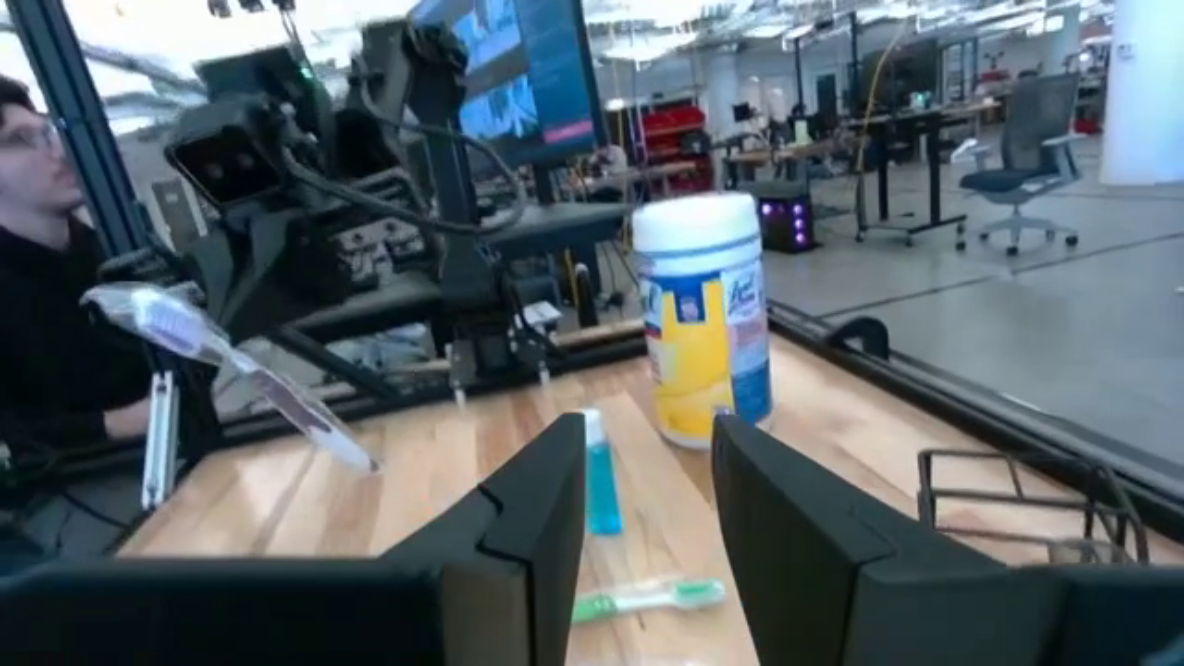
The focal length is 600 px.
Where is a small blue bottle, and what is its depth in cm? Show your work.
Location: (602, 509)
Endpoints: (593, 409), (605, 534)
Size in the image = sqrt((605 - 593)**2 + (534 - 409)**2) = 126 px
Real size ~ 9.5 cm
Depth = focal length * real size / size in the image = 600 * 9.5 / 126 = 45.2 cm
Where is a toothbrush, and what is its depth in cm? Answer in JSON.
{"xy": [689, 594], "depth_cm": 36.8}
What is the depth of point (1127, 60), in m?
4.632
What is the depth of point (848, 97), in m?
5.005
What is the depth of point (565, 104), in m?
1.079
